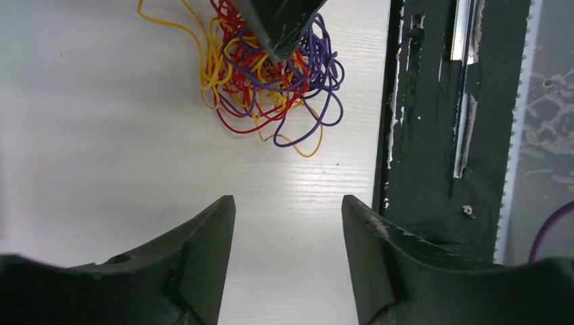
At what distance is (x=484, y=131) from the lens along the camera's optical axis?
0.249 m

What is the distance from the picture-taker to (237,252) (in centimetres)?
22.9

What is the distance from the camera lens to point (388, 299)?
77 mm

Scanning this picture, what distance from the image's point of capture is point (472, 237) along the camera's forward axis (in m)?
0.259

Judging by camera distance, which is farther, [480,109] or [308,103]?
[480,109]

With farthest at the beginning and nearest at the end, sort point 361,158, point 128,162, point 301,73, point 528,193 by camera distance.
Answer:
point 528,193 > point 361,158 > point 128,162 > point 301,73

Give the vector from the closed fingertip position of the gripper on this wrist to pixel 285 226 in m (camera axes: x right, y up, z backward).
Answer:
(-0.003, -0.032, -0.084)

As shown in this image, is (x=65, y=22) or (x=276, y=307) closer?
(x=65, y=22)

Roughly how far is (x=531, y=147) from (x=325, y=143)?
0.192 meters

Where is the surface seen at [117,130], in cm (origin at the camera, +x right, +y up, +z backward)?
(-12.0, 2.3, -20.1)

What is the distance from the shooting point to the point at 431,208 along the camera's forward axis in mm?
251

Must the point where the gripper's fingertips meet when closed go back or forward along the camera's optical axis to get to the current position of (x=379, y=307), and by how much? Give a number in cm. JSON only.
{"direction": "back", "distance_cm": 6.4}

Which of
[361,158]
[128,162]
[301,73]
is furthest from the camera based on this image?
[361,158]

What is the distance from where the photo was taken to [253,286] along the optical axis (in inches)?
9.29

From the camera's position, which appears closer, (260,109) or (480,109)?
(260,109)

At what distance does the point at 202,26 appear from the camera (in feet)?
0.658

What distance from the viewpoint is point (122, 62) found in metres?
0.195

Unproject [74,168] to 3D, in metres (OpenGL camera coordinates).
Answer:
(-0.149, -0.003, -0.199)

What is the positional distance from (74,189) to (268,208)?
0.447 ft

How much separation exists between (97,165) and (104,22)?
0.096 m

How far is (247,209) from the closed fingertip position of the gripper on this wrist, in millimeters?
85

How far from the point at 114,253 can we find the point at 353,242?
0.185m

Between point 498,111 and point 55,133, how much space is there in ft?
1.121

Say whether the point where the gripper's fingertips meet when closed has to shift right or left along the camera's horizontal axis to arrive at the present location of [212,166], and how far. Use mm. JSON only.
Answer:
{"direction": "left", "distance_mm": 57}

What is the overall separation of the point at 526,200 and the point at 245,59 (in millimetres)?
281

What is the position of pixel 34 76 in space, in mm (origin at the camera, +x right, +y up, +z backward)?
(-166, 56, -187)

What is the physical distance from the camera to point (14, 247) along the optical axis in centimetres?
20.0
